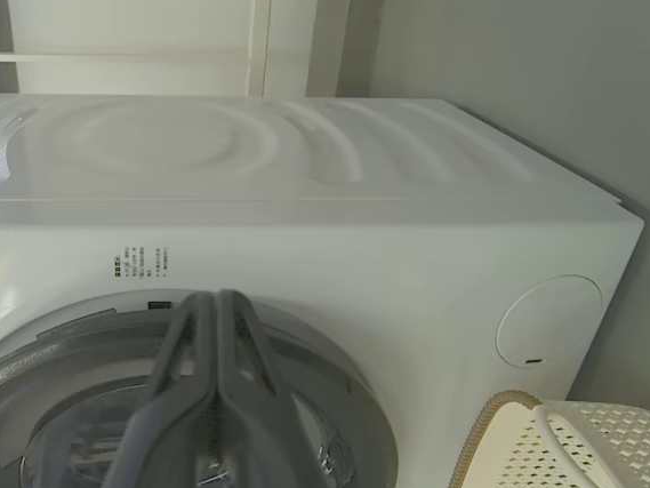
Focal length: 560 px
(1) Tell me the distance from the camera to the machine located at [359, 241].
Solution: Maybe 46.9 cm.
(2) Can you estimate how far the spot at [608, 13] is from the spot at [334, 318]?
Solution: Roughly 41.0 cm.
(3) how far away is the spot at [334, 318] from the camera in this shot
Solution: Around 50.9 cm.
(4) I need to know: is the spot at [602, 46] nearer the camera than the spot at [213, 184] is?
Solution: no
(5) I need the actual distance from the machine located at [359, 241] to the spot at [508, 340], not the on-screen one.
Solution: Roughly 20.2 cm.
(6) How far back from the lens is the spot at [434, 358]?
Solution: The depth is 56.9 cm.
